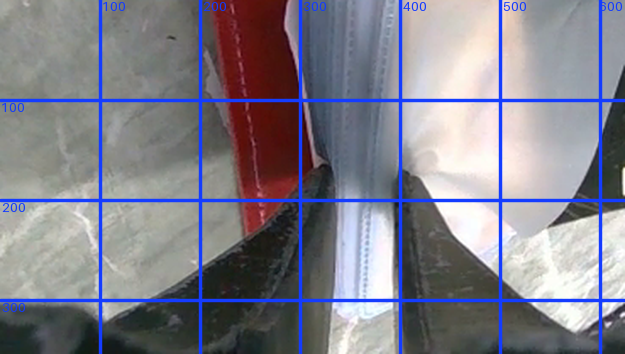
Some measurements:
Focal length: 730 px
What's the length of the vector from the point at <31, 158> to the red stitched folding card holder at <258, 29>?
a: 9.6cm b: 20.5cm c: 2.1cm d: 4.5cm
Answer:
d
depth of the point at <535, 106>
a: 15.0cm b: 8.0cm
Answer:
a
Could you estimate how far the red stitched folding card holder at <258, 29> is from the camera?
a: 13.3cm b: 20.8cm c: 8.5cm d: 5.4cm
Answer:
a
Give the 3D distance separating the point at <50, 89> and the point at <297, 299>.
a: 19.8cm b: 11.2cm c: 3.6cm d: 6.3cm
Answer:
d
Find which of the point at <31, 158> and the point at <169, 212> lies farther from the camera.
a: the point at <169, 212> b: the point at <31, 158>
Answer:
a
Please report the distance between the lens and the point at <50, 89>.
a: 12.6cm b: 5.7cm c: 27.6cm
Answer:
a
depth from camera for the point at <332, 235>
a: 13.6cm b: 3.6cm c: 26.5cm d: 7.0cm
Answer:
a
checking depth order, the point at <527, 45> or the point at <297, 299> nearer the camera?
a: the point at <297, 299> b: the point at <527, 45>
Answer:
a
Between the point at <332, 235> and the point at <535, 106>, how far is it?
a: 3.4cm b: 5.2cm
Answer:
b
